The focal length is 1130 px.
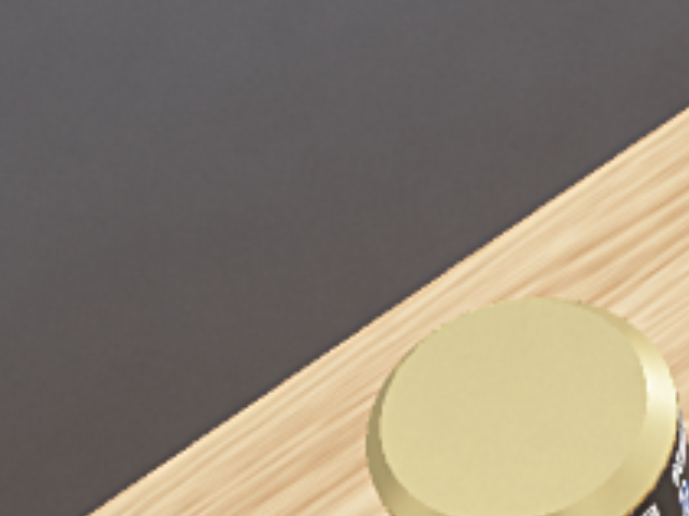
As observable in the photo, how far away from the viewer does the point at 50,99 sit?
23.32 inches

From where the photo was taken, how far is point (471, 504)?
0.177 meters

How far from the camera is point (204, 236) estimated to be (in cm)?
68.5

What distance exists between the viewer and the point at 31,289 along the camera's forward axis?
64.6cm
